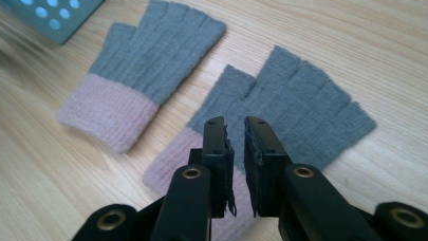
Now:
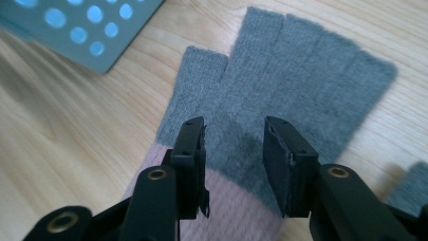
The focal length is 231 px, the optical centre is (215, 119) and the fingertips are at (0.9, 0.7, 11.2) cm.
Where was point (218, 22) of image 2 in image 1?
[134, 11]
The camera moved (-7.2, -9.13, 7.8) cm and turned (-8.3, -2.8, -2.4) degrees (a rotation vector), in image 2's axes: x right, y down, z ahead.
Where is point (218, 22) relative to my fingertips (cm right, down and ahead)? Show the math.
In image 1: (134, 11)
Lens distortion: small
With the camera's turn undone = (134, 11) rotated by (8.3, 2.8, 2.4) degrees = (146, -34)
Shift in x = 146 - 218 = -72 px
Pixels from centre = 146 - 215 = -69 px
Depth = (focal length * move right - pixels from centre * move ahead) / shift = (231 * (-7.2) - (-69) * 7.8) / (-72) = (-1663.2 - (-538.2)) / (-72) = -1125 / (-72) = 15.6 cm
Right of the camera = (x - centre x) * depth / focal length = (218 - 215) * 15.6 / 231 = 0.2 cm
Down from the camera = (y - centre y) * depth / focal length = (22 - 119) * 15.6 / 231 = -6.6 cm
Offset = (right, down, depth) - fingertips = (0.2, -6.6, 15.6) - (0.9, 0.7, 11.2) = (-0.7, -7.3, 4.4) cm
Between the fingers? no
